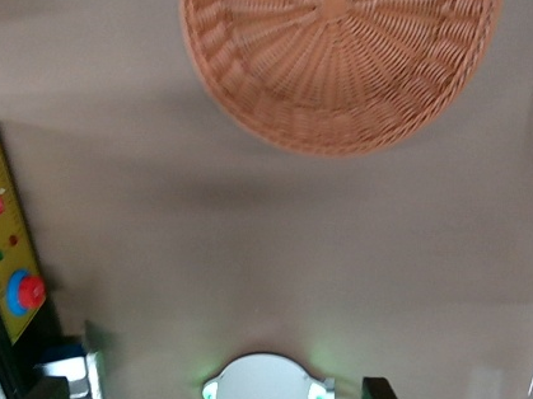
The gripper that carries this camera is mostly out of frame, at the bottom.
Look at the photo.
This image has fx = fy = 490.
Is the basket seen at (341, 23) left or right of the gripper, and by how much? Don't use digits.
Ten centimetres right.

What is the projected distance from the fingertips to the basket along the approach direction? Don't use digits.
Thirty-seven centimetres.

In the end effector's frame, what's the up/down move from the current aim to the basket? Don't use digits.
Twenty centimetres up.

